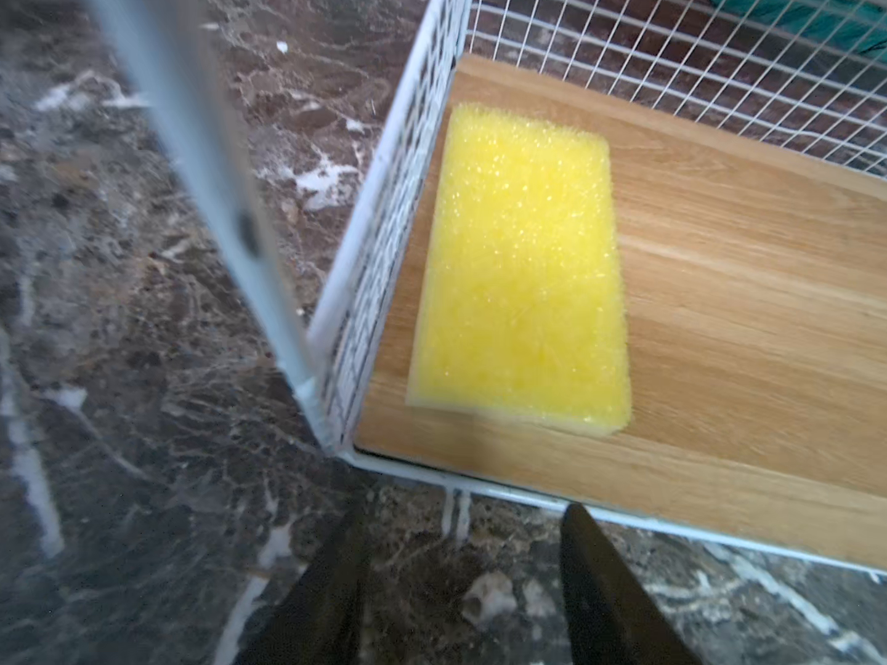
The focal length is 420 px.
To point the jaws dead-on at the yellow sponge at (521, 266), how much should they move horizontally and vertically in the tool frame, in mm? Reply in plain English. The in-plane displacement from the gripper axis to the yellow sponge at (521, 266) amounts to 20 mm to the right and 30 mm up.
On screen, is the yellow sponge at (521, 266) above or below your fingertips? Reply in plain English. The yellow sponge at (521, 266) appears above the fingertips in the photo.
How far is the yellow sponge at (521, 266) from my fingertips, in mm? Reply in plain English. Measured from the fingertips, the yellow sponge at (521, 266) is 80 mm away.
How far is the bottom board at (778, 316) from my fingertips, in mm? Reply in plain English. Measured from the fingertips, the bottom board at (778, 316) is 167 mm away.
